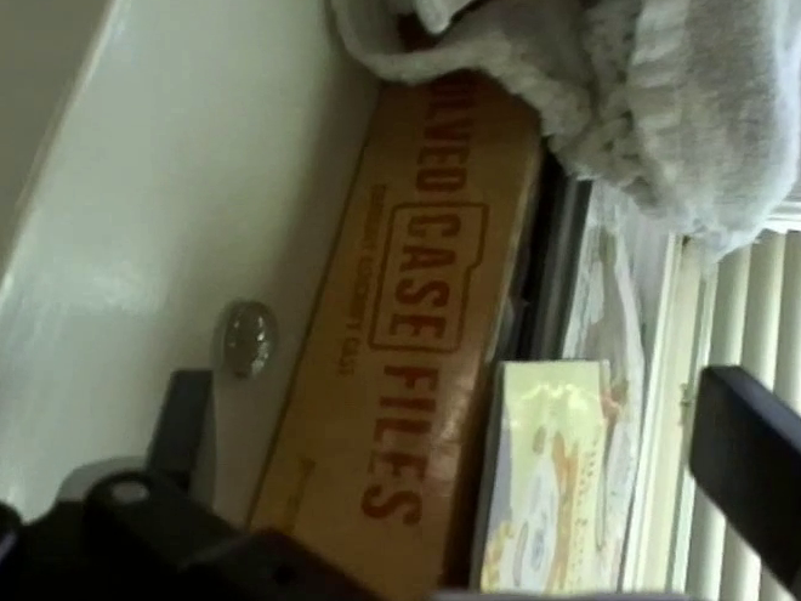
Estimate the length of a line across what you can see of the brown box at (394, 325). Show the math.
Real size ≈ 5.2 cm
Edge pixels: (318, 302), (492, 355)
Size in the image = √((492 - 318)² + (355 - 302)²) = 182 px
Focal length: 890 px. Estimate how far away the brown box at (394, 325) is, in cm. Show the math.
Distance = focal length × real size / size in the image = 890 × 5.2 / 182 = 25.4 cm
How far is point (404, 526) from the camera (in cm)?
22.2
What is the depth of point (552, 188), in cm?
29.0
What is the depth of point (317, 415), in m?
0.243
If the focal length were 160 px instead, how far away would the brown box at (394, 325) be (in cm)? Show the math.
Distance = focal length × real size / size in the image = 160 × 5.2 / 182 = 4.6 cm
